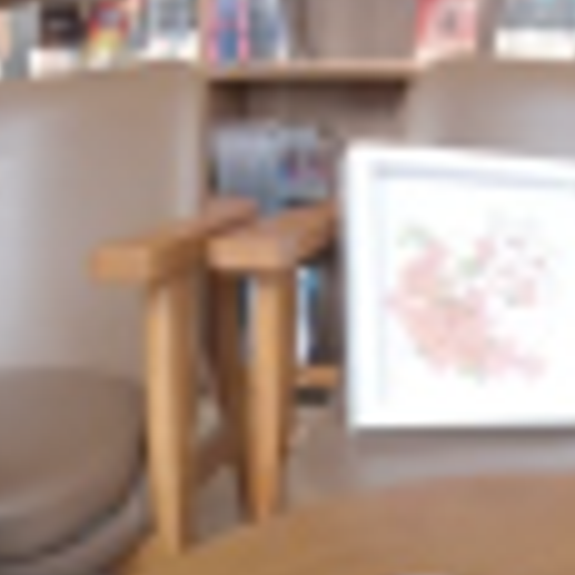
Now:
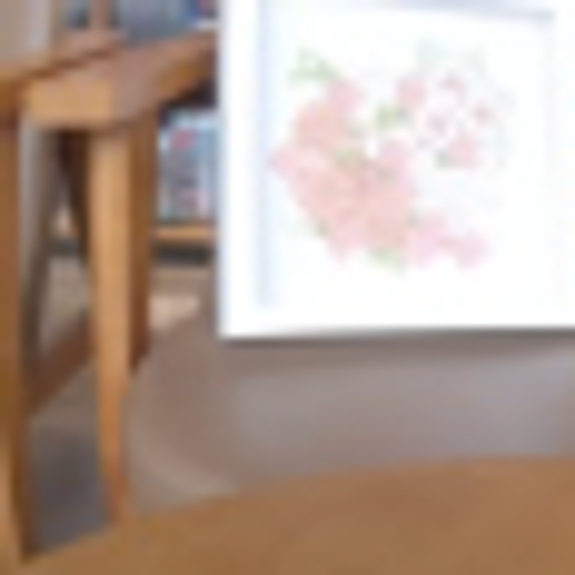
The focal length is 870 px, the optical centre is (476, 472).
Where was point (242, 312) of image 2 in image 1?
[368, 409]
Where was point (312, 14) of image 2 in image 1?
[410, 192]
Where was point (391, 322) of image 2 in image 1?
[477, 419]
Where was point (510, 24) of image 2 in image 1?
[556, 194]
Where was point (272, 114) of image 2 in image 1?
[385, 267]
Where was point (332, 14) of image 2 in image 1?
[425, 192]
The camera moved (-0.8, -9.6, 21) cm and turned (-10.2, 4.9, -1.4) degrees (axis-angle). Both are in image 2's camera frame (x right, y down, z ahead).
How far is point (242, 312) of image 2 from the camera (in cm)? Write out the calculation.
Same point in image 1: (368, 409)
Lens distortion: too large to triangulate
Estimated depth ≈ 58.5 cm
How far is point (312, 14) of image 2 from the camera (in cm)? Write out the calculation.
Same point in image 1: (410, 192)
Lens distortion: too large to triangulate
Estimated depth ≈ 56.7 cm
